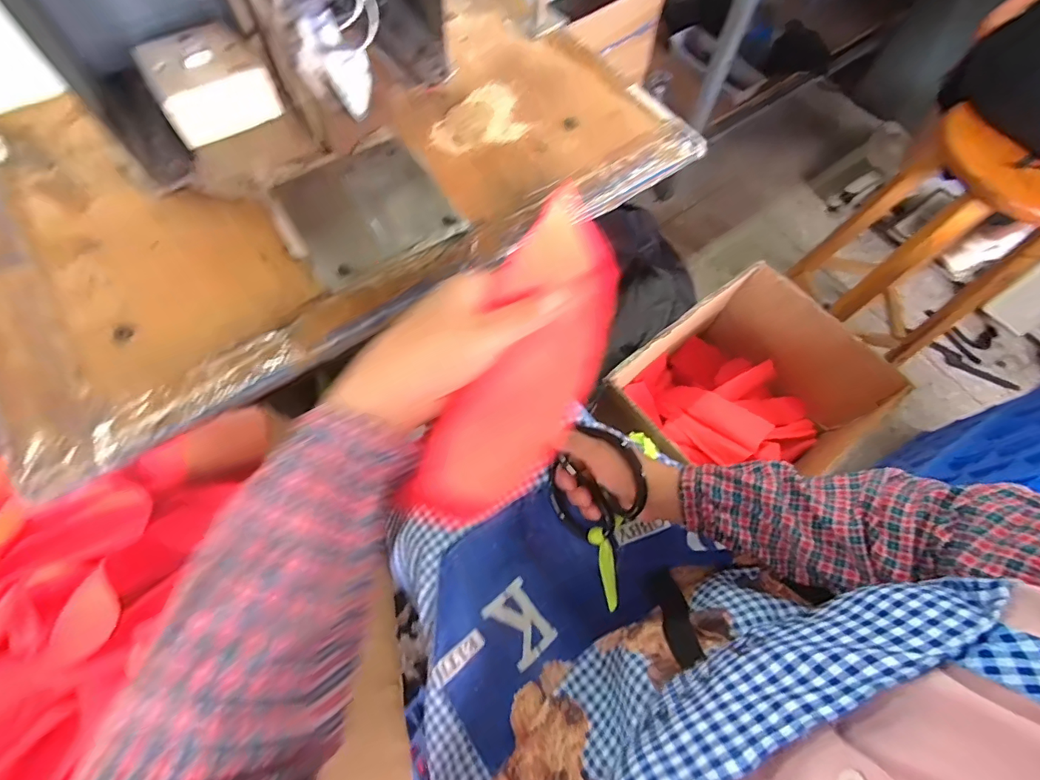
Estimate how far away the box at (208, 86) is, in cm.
42.3
